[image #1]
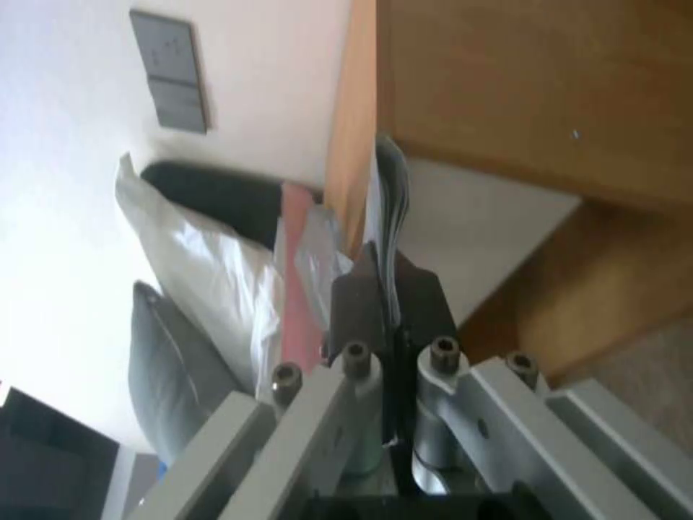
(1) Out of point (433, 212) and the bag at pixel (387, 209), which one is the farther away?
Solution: I think point (433, 212).
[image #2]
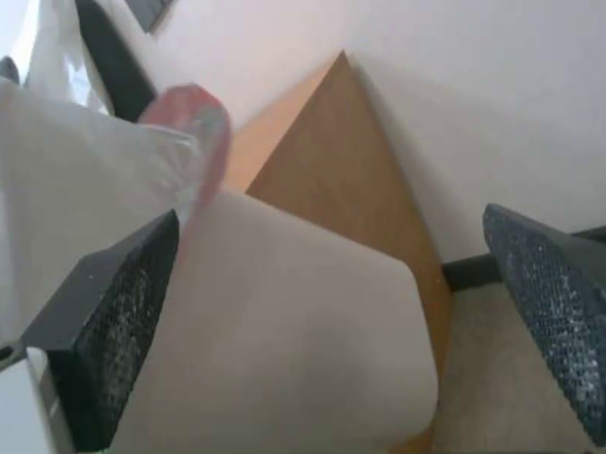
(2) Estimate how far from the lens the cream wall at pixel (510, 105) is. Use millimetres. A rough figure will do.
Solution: About 569 millimeters.
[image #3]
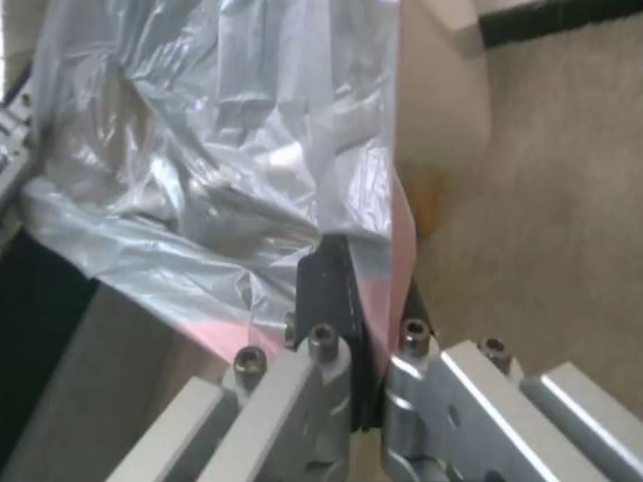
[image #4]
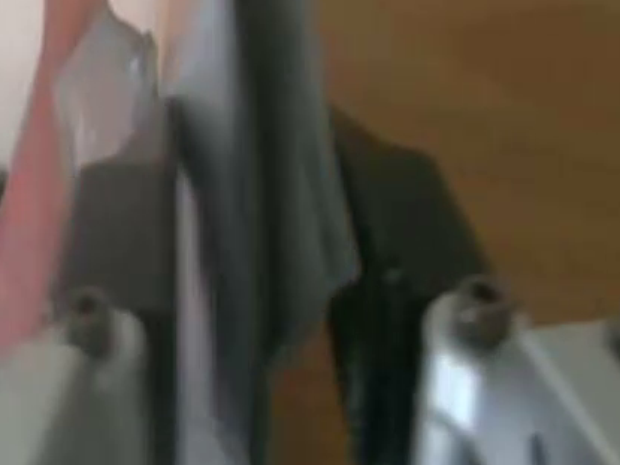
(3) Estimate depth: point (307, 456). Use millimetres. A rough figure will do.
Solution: Point (307, 456) sits about 154 millimeters away.
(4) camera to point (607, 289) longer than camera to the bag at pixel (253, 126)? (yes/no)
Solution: Yes.
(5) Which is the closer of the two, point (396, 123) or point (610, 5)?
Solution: Point (396, 123), by the look of it.
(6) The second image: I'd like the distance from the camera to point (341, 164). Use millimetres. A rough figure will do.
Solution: Roughly 559 millimeters.
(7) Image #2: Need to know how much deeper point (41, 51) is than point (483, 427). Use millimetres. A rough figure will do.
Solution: Point (41, 51) is farther by 166 millimeters.
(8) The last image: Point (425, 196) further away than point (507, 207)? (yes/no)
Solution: No.
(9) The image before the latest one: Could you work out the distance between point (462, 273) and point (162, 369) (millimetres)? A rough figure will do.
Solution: I'd say 469 millimeters.
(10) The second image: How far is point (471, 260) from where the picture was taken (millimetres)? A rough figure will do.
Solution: About 737 millimeters from the camera.
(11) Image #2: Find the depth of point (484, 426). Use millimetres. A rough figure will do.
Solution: About 589 millimeters.
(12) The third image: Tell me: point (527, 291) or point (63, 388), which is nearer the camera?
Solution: Point (63, 388), I think.
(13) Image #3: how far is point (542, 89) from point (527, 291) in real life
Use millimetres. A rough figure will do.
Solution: My estimate is 281 millimeters.
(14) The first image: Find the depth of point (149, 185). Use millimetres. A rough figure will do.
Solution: That's 717 millimeters.
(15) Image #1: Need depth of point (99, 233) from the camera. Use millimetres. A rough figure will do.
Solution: Looks like 927 millimeters.
